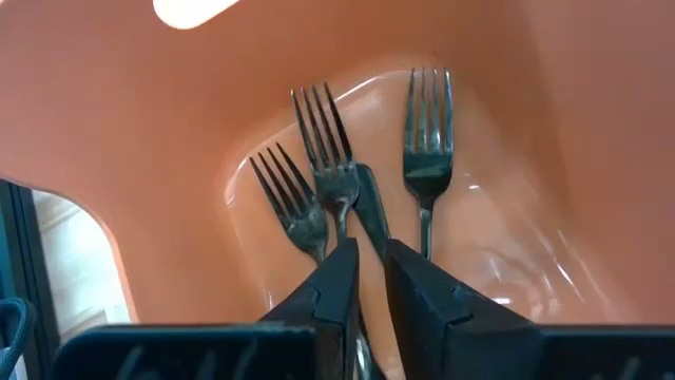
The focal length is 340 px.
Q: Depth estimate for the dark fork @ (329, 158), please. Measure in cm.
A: The dark fork @ (329, 158) sits about 18.4 centimetres away.
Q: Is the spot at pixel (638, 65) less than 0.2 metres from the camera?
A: yes
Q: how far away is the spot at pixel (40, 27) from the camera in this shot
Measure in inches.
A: Approximately 4.3 inches.
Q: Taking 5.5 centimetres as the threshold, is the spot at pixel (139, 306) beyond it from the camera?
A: yes
